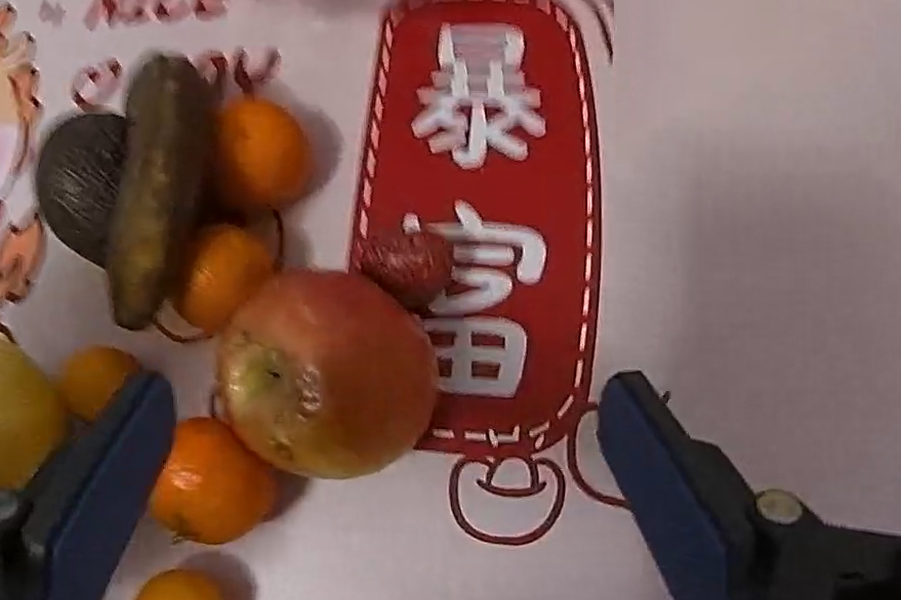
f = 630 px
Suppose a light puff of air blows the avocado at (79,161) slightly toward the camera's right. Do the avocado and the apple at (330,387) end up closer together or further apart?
closer together

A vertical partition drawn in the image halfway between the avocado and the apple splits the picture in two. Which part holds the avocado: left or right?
left

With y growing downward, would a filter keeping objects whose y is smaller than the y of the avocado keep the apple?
no

